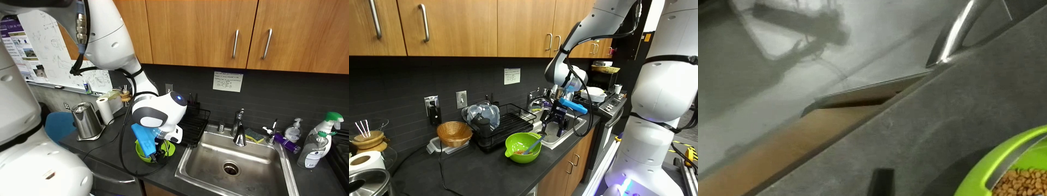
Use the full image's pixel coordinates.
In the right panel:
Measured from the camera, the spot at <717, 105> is 1.089 m away.
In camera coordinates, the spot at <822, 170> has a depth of 0.301 m.
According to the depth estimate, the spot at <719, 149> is 1.087 m from the camera.
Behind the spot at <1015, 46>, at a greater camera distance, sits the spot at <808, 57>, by 0.802 m.
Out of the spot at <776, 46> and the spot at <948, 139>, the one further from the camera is the spot at <776, 46>.
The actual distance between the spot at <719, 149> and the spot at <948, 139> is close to 0.871 m.
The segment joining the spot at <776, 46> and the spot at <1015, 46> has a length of 0.858 m.
